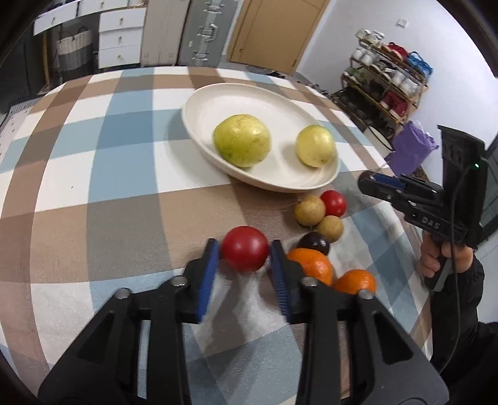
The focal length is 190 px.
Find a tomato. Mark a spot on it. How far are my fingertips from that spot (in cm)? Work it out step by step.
Where the fingertips would meet: pixel (243, 245), depth ≈ 13.1 cm
Tomato: pixel (244, 246), depth ≈ 12.8 cm
Forward = object depth - fingertip depth = 12.8 - 13.1 = -0.3 cm
Right of the fingertips ≈ 0.1 cm
Down from the fingertips ≈ 0.0 cm
Straight-line distance = √(forward² + right² + down²) = √((-0.3)² + 0.1² + 0.0²) = 0.3 cm
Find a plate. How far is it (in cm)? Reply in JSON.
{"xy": [213, 103], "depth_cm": 29.2}
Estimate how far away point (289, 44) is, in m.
2.472
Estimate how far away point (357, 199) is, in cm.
29.2
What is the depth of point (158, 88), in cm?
30.6
